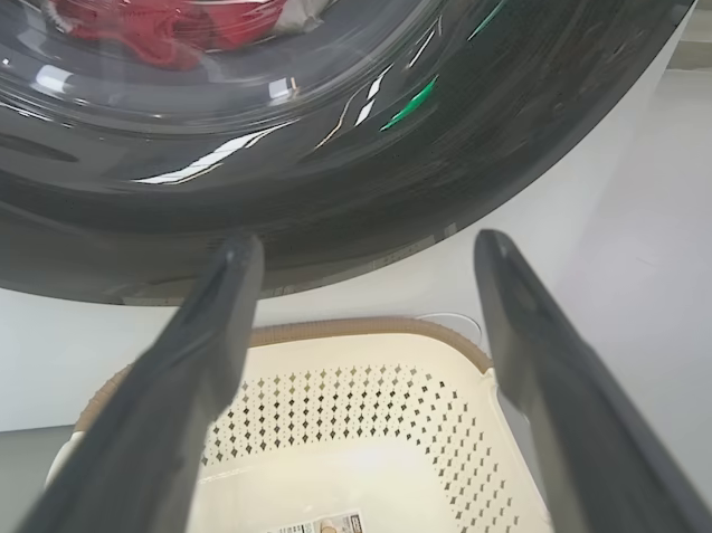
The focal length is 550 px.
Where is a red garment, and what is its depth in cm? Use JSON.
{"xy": [171, 25], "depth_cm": 32.3}
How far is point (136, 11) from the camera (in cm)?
31.8
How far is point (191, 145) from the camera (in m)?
0.295
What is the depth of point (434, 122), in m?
0.283
